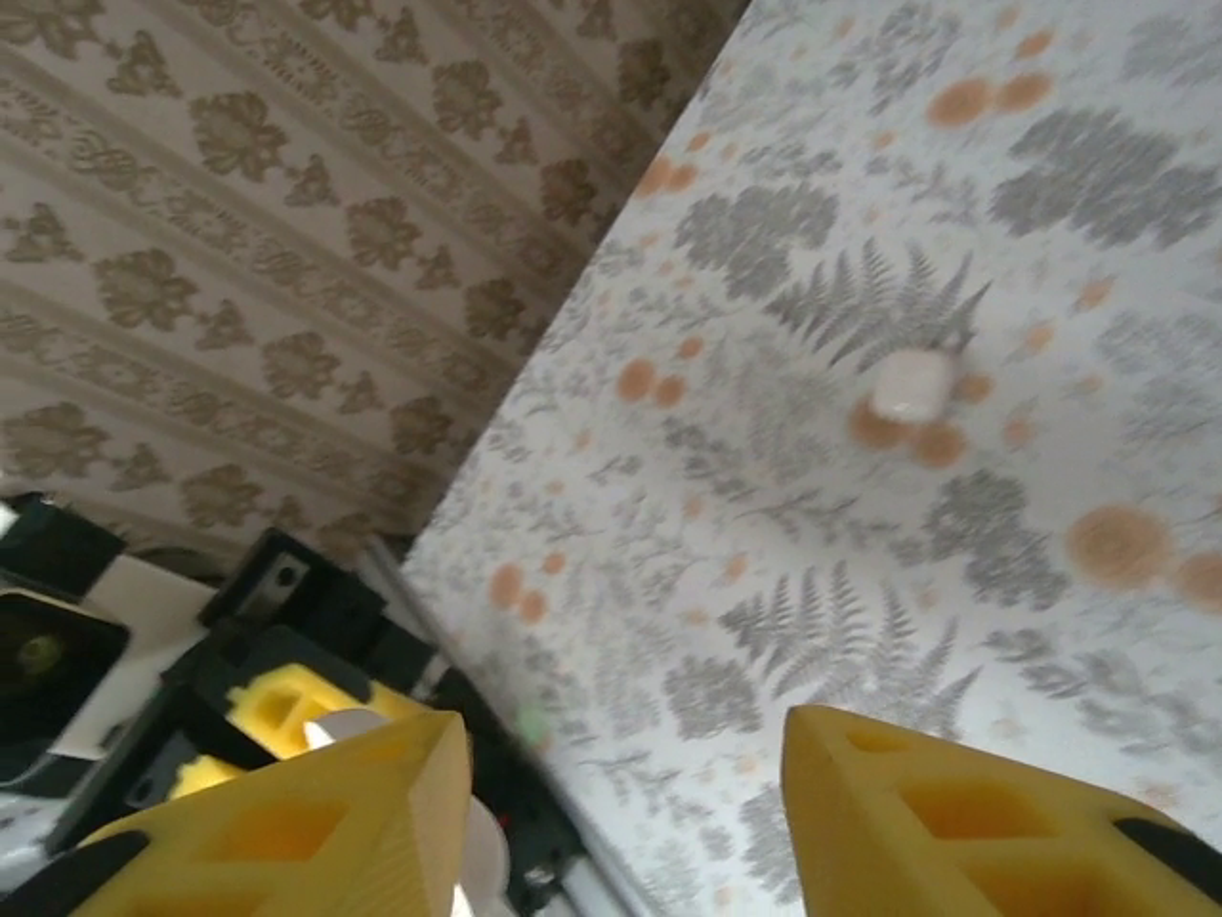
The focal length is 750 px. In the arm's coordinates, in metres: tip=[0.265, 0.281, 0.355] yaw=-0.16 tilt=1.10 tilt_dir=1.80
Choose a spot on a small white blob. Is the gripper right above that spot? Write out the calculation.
Small white blob: pixel (915, 388)
Where the gripper would land: (1088, 841)
Error right in the picture ≈ -0.016 m
Error up in the picture ≈ 0.238 m
Picture right, in the arm's axes = (cos(yaw), sin(yaw)) = (cos(-0.16), sin(-0.16)) = (0.987, -0.159)
Picture up, in the arm's axes = (-sin(yaw), cos(yaw)) = (0.159, 0.987)
Move = error right × picture right + error up × picture up = -0.016 × (0.987, -0.159) + 0.238 × (0.159, 0.987) = (0.022, 0.237) m
Target = tip + move = (0.265, 0.281) + (0.022, 0.237) = (0.287, 0.518) m
Length of the move = √(0.022² + 0.237²) = 0.238 m
Lined up (within 0.02 m)? 0.238 ≥ 0.02, so no
